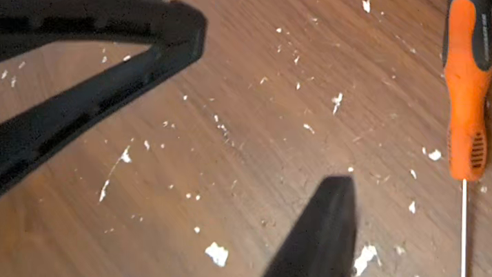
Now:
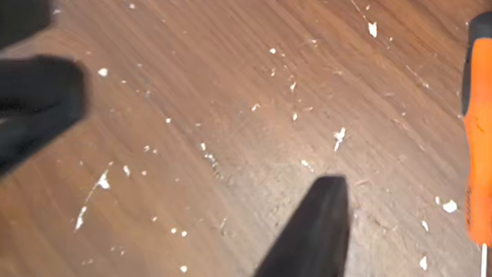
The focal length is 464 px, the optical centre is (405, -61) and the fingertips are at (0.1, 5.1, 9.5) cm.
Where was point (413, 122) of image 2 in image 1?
[401, 83]
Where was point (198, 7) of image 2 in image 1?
out of view
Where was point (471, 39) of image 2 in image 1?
[449, 2]
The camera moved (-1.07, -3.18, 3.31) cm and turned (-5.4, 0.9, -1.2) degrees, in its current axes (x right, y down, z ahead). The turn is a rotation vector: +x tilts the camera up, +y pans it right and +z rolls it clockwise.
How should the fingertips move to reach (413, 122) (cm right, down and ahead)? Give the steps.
Same point in image 1: (401, 83)
Lens distortion: small
With the camera's turn undone = (401, 83) rotated by (5.4, -0.9, 1.2) degrees = (391, 36)
Shift in y = 36 - 122 = -86 px
Pixels from centre = 36 - (-61) = 97 px
Depth = (focal length * move down - pixels from centre * move ahead) / shift = (464 * (-3.18) - 97 * 3.31) / (-86) = (-1475.52 - 321.07) / (-86) = -1796.59 / (-86) = 20.9 cm
Right of the camera ≈ 0.3 cm
Down from the camera ≈ 7.7 cm
From the fingertips = (right, down, depth) - fingertips = (0.3, 7.7, 20.9) - (0.1, 5.1, 9.5) = (0.2, 2.6, 11.4) cm
Between the fingers? no
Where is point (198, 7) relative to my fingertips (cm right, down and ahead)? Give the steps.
Same point in image 1: out of view, so can't triangulate
Depth ≈ 26.1 cm
Right of the camera ≈ -11.7 cm
Down from the camera ≈ 3.6 cm
From the fingertips = (right, down, depth) - fingertips = (-11.7, 3.6, 26.1) - (0.1, 5.1, 9.5) = (-11.8, -1.5, 16.6) cm
Between the fingers? no
